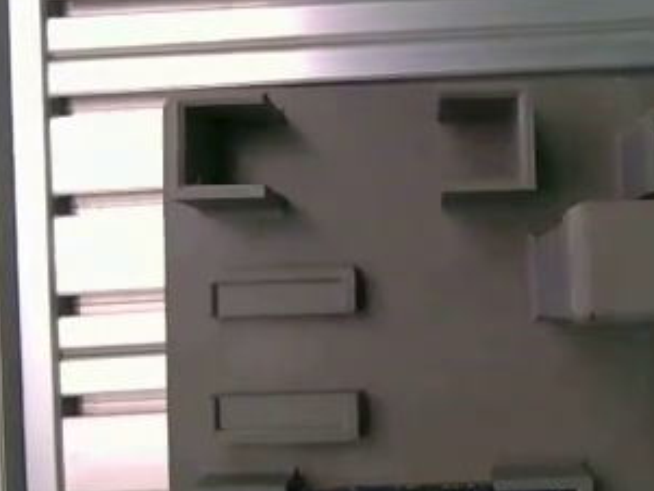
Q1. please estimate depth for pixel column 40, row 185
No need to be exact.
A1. Approximately 36 cm

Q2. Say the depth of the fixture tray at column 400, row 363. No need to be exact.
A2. Approximately 33 cm

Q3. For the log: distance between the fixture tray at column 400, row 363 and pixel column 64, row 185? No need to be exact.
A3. Approximately 15 cm

